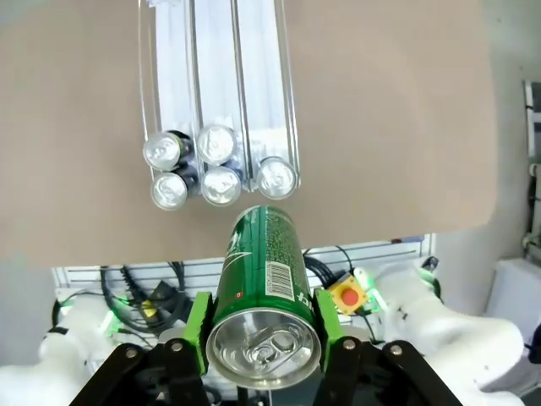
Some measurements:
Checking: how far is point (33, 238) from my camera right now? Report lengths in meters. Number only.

0.534

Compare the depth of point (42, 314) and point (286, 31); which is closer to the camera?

point (286, 31)

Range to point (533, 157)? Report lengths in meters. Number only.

1.501

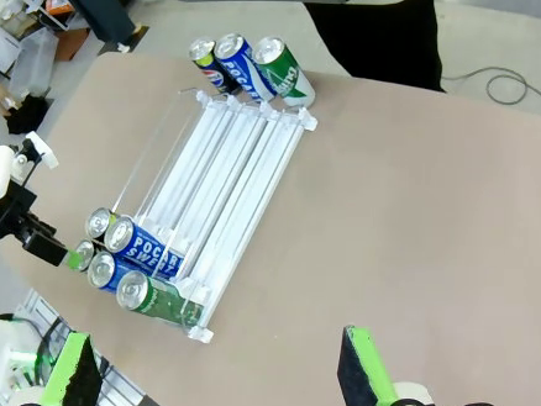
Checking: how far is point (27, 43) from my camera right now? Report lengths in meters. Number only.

3.199

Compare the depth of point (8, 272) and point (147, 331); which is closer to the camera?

point (147, 331)

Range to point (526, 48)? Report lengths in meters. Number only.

1.501

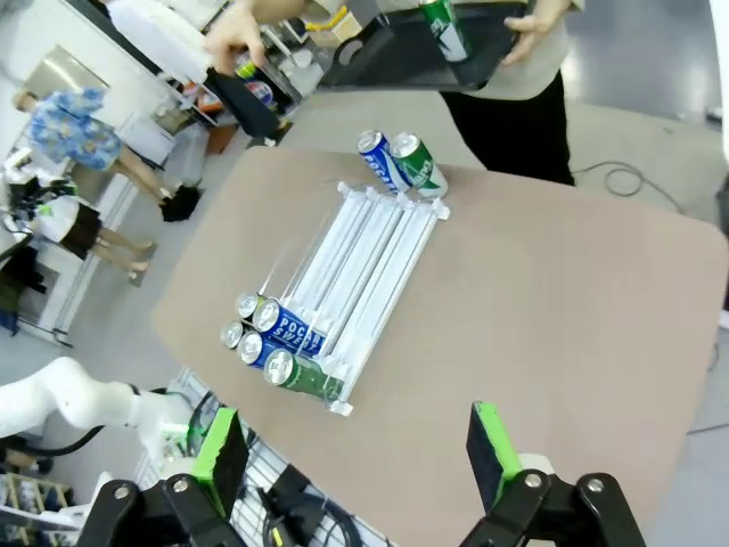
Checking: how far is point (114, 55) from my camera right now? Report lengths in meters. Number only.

2.952

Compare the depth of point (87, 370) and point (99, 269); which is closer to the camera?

point (87, 370)

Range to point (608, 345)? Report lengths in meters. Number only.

0.476

